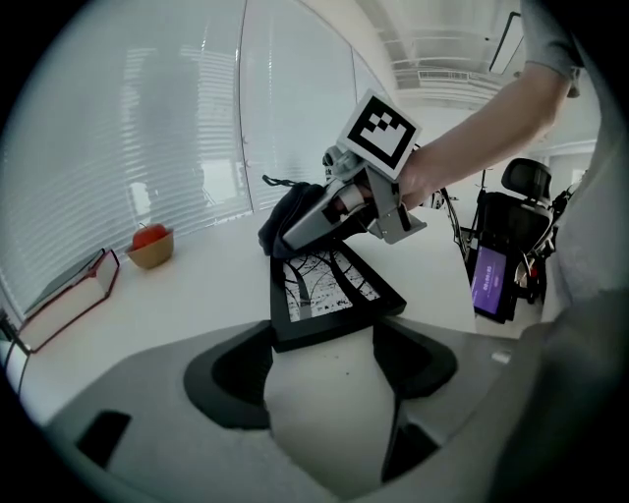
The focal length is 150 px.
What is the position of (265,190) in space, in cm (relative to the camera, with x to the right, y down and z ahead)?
(-23.0, -26.5, 62.2)

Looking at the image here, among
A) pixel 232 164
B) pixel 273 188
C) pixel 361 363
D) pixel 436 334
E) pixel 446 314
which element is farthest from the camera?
pixel 273 188

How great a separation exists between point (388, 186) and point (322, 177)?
87.8cm

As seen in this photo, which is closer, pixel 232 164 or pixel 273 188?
pixel 232 164

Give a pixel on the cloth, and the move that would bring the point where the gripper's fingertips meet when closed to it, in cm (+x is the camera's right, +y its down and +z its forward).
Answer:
(290, 211), offset (-3.8, -9.5, 5.1)

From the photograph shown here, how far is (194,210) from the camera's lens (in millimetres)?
419

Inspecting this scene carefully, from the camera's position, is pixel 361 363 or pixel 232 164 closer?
pixel 361 363

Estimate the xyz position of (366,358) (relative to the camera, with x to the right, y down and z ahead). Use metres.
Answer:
(0.035, 0.079, 0.090)

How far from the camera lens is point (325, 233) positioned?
16.0cm

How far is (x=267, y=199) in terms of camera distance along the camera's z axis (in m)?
0.644

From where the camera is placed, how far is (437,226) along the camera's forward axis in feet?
1.063

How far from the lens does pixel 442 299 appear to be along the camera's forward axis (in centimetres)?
12.7

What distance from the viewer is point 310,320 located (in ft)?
0.412

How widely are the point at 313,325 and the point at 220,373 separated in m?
0.084

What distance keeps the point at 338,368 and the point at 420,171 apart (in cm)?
19.9

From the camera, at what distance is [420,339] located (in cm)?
6.2

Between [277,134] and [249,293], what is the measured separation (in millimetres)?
725

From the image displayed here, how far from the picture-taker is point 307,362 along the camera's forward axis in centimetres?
9.1
